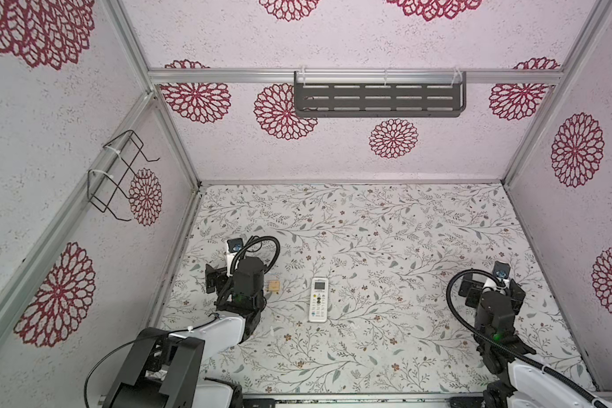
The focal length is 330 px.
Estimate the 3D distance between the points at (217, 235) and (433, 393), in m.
0.78
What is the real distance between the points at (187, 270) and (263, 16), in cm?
74.3
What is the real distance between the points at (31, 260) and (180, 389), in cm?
40.4
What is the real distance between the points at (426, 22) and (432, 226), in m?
0.60
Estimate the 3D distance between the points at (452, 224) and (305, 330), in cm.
59.6
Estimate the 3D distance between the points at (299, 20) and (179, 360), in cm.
81.1
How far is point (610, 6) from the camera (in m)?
0.80
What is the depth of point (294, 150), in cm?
117.4
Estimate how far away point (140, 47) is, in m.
0.89
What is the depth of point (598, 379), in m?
0.85
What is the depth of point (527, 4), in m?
0.83
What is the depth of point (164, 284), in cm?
100.3
